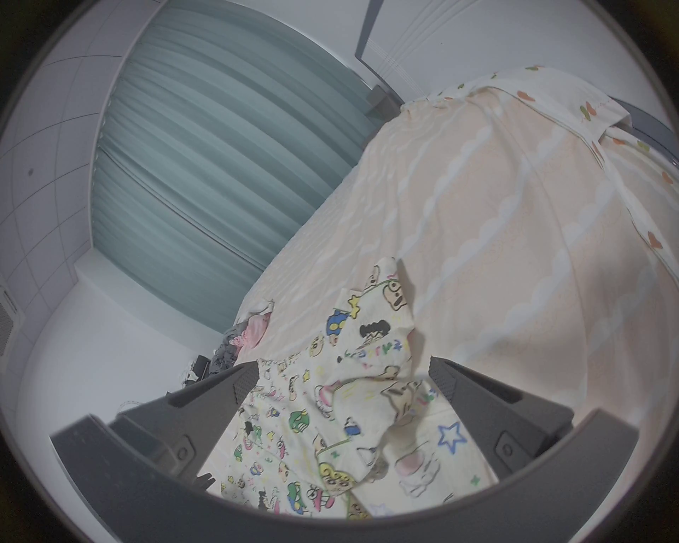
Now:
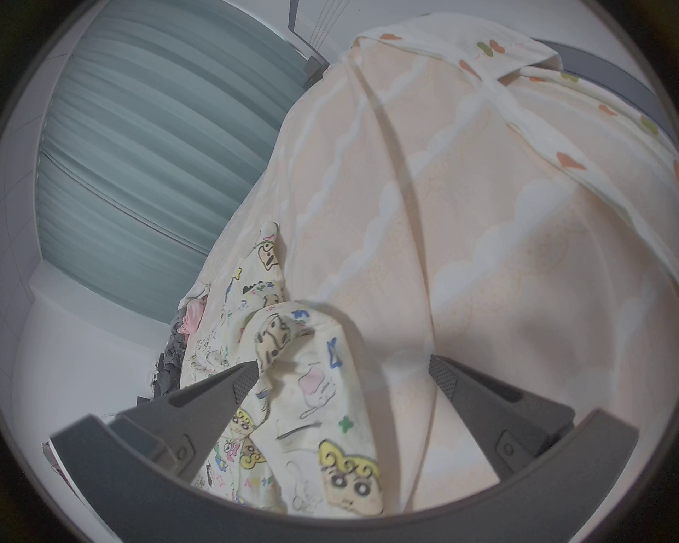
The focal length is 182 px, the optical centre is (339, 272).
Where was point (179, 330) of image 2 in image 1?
[232, 341]
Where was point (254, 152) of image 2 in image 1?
[320, 177]
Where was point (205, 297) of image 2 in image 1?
[268, 314]
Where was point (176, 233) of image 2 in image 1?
[235, 246]
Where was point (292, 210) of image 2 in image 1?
[436, 251]
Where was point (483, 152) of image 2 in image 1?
[615, 234]
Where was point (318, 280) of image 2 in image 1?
[479, 326]
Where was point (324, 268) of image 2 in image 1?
[487, 316]
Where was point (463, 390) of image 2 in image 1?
on the gripper
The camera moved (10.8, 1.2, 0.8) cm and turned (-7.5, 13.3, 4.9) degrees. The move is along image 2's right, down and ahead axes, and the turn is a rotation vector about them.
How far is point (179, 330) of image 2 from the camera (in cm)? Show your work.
Same point in image 1: (232, 341)
Lens distortion: too large to triangulate
Depth: about 68.7 cm
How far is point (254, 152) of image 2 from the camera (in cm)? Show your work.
Same point in image 1: (320, 177)
Lens distortion: too large to triangulate
Depth: about 109.4 cm
